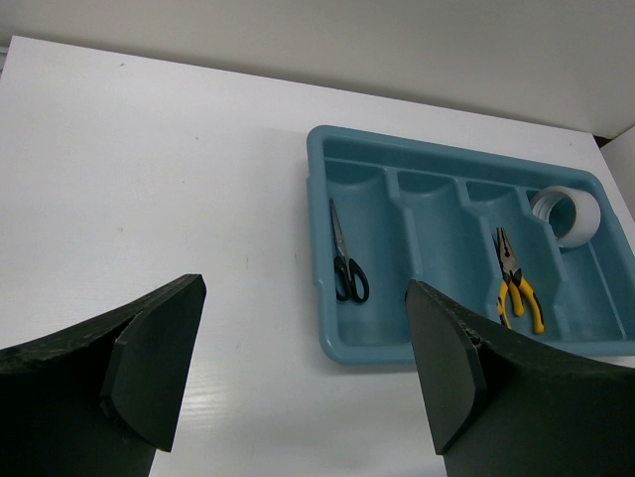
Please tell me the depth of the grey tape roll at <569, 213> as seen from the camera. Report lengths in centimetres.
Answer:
Roughly 60.4 cm from the viewpoint.
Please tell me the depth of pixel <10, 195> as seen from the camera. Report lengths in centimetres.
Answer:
Roughly 43.2 cm from the viewpoint.
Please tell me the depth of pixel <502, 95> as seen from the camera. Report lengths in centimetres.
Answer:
Roughly 72.8 cm from the viewpoint.
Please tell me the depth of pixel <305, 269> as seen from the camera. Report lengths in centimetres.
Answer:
Roughly 50.9 cm from the viewpoint.
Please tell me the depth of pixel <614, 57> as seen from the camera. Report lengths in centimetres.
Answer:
Roughly 66.8 cm from the viewpoint.
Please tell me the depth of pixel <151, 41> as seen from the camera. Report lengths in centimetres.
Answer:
Roughly 55.2 cm from the viewpoint.
